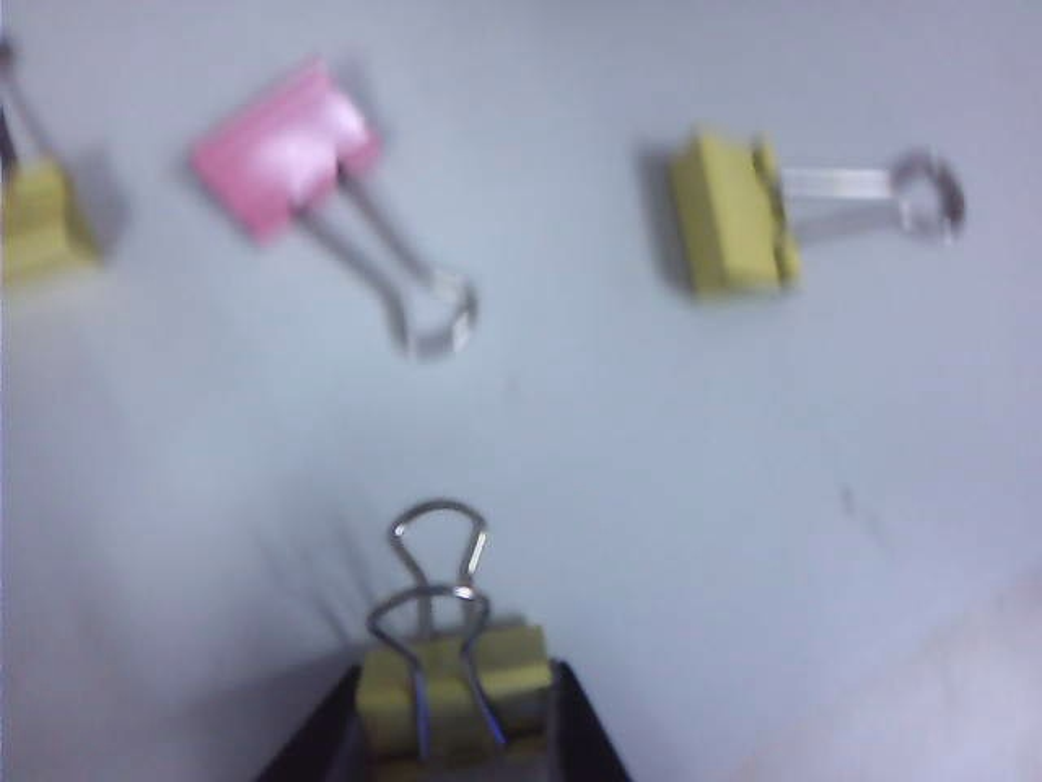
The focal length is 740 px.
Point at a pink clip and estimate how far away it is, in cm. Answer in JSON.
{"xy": [269, 163], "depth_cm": 11.0}
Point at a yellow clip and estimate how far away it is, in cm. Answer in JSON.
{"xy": [739, 243], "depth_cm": 11.2}
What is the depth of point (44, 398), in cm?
10.7
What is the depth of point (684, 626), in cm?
10.7
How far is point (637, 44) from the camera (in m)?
0.12
